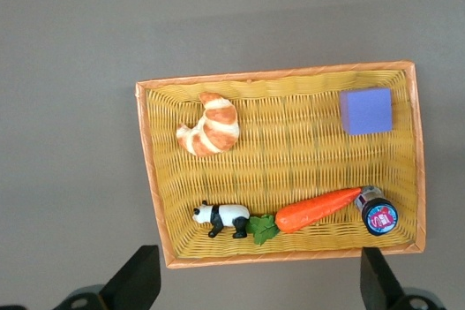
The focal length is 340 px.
wrist-cam vertical offset from the tool axis to the purple cube - Up: 7 centimeters
the purple cube left/right of gripper - Right
end effector tip to the croissant distance - 35 centimeters
forward gap from the jaw tips along the gripper's axis to the carrot - 36 centimeters
forward TCP travel left to the purple cube - 32 centimeters
fingertip-to-small bottle distance - 35 centimeters
L/R offset from the gripper to the carrot - Right: 3 centimeters
